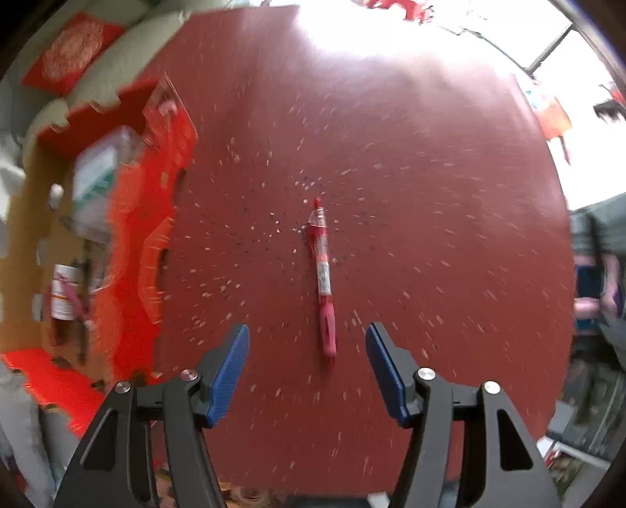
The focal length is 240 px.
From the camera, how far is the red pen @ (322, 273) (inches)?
about 7 in
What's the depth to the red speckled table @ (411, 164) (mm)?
about 183 mm
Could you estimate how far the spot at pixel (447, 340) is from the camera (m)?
about 0.17 m
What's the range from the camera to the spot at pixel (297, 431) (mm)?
about 156 mm
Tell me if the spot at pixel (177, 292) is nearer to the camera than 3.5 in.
no
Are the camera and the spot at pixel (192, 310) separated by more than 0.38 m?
no
